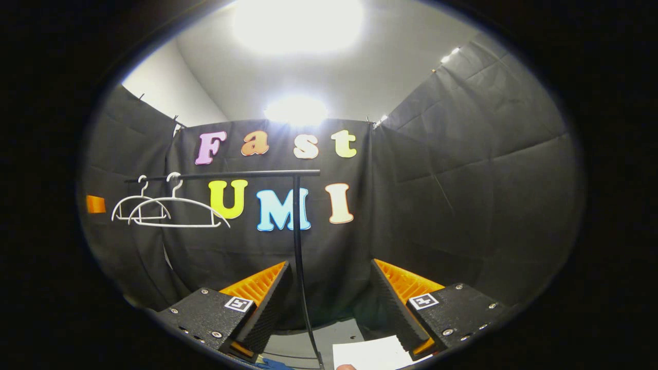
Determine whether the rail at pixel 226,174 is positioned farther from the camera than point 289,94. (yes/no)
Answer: no
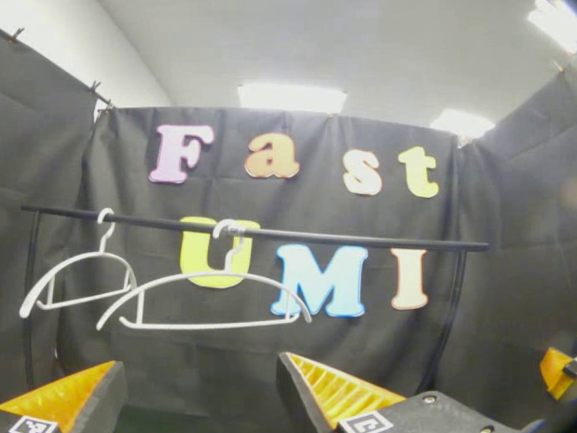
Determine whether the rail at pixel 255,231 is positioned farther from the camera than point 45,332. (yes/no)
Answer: no
